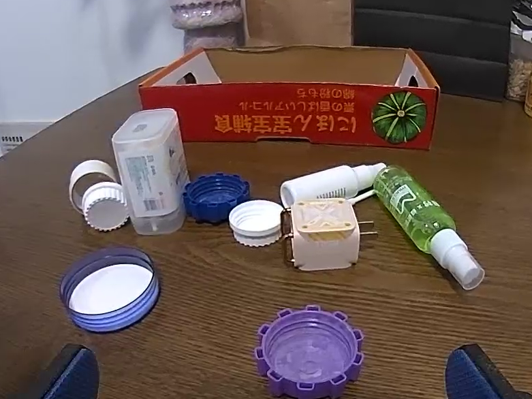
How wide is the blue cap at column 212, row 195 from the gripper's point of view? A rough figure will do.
around 5 cm
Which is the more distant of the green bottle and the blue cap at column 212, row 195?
the blue cap
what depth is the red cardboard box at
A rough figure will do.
around 40 cm
